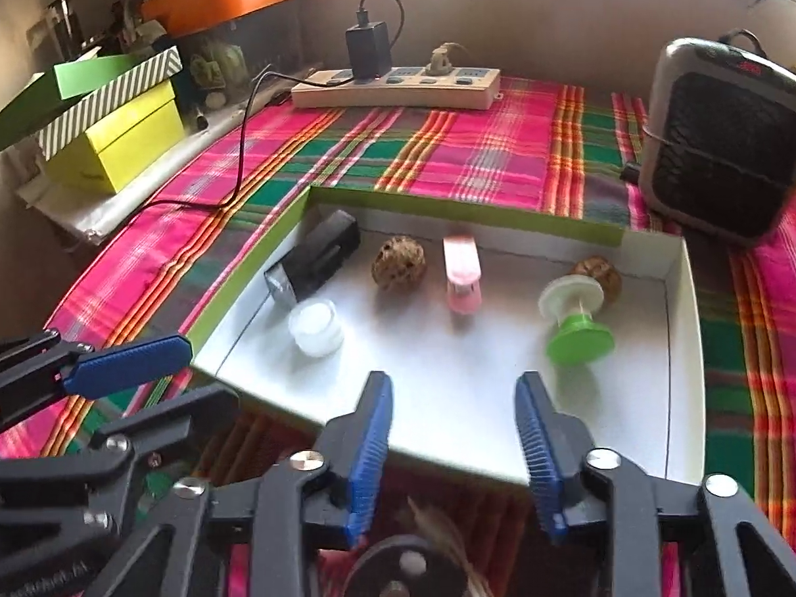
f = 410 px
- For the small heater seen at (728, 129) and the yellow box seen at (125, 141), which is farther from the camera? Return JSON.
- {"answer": "yellow box"}
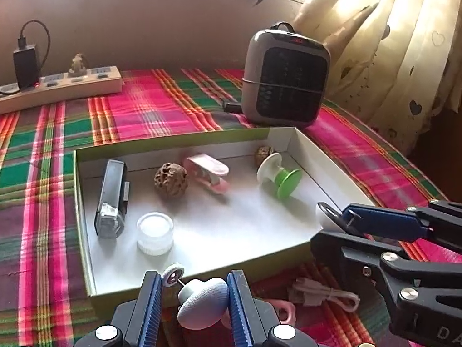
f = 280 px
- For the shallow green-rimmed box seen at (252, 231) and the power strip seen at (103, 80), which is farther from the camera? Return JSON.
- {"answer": "power strip"}
